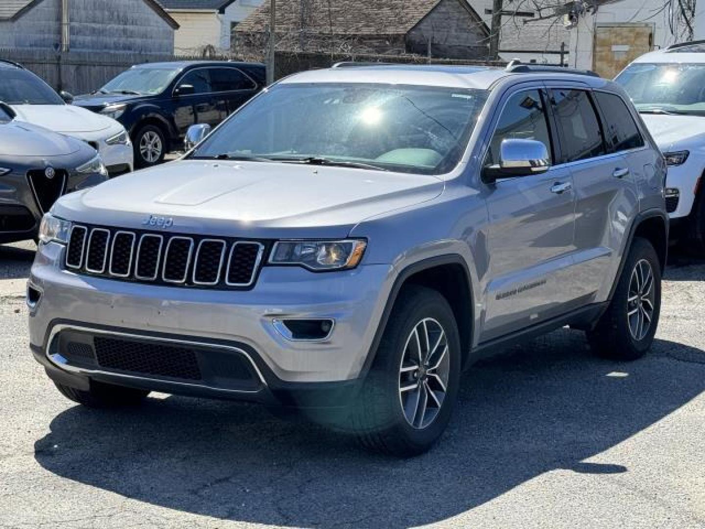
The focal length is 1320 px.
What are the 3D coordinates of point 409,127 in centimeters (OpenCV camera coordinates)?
(29, -69, 659)

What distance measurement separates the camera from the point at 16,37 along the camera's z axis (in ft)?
140

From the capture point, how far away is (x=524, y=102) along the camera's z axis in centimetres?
707

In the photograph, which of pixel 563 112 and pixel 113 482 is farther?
pixel 563 112

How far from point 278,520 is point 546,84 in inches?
132

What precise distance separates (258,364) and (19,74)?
9.98m

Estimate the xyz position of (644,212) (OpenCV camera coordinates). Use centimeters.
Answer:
(178, -32, 805)

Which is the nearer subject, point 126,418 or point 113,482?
point 113,482

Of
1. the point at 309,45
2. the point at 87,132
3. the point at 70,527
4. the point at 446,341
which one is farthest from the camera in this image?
the point at 309,45

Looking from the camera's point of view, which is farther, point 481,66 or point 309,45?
point 309,45

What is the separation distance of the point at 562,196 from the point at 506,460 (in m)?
1.73

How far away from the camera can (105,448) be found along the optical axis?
5.93 metres

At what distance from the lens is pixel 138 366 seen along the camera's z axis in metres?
5.59

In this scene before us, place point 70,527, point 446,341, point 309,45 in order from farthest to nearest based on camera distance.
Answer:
point 309,45 → point 446,341 → point 70,527

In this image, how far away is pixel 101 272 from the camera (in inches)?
221

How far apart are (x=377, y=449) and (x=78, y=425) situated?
1.51 metres

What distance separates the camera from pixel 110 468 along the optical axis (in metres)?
5.63

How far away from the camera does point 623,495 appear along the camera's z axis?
216 inches

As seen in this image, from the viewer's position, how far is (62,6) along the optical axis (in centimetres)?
4434

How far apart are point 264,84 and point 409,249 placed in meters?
17.8

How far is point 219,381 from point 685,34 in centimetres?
2372

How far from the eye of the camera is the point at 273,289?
5289 millimetres

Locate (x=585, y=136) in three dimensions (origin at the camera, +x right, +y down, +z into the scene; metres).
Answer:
(1.36, -0.75, 7.70)
